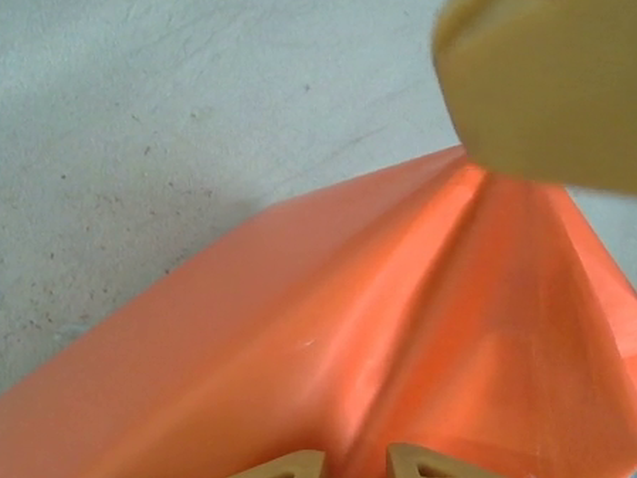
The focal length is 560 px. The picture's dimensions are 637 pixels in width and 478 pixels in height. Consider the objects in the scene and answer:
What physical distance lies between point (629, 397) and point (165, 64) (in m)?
0.23

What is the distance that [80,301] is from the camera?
0.740ft

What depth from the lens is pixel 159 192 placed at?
24.6 centimetres

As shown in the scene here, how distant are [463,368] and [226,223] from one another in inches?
6.79

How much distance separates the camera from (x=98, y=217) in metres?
0.23

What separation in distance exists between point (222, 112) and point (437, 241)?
186mm

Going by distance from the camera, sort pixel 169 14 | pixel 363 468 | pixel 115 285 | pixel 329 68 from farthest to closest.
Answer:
pixel 329 68 → pixel 169 14 → pixel 115 285 → pixel 363 468

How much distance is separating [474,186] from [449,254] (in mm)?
17

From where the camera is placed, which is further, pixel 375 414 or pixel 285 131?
pixel 285 131

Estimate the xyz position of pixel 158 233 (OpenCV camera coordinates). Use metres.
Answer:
(-0.068, -0.002, 0.243)

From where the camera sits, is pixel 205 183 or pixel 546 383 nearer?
pixel 546 383

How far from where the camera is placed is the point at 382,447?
91mm

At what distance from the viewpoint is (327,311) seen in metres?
0.09

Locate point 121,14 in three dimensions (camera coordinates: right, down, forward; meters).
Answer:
(-0.086, -0.098, 0.254)

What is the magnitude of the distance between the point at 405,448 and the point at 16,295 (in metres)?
0.18

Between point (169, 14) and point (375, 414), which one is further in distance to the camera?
point (169, 14)

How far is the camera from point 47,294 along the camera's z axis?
0.22 metres

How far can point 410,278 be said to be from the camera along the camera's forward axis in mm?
98

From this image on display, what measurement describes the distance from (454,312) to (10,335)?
0.599 feet

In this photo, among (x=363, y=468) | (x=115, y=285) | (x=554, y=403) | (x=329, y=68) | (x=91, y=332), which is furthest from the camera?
(x=329, y=68)

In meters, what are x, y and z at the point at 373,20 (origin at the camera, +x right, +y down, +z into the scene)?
(0.031, -0.119, 0.310)

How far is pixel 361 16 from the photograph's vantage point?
307 millimetres

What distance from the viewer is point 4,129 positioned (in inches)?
8.93
